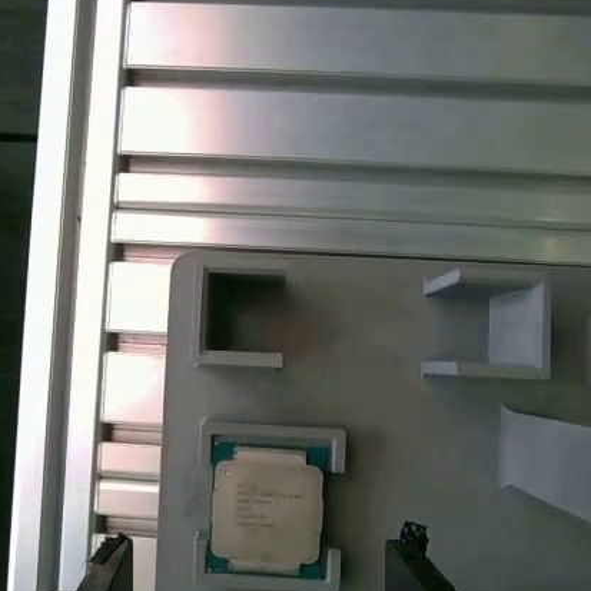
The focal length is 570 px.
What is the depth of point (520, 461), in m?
0.222
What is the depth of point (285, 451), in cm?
22.5
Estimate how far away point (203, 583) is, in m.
0.225
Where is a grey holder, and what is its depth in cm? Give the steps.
Pixel: (514, 299)
Edge pixels: (485, 376), (488, 269)
Apparent size = √((488 − 485)² + (376 − 269)²) = 107 px
Physical size ≈ 3.8 cm
Depth = focal length × physical size / apparent size = 570 × 3.8 / 107 = 20.2 cm
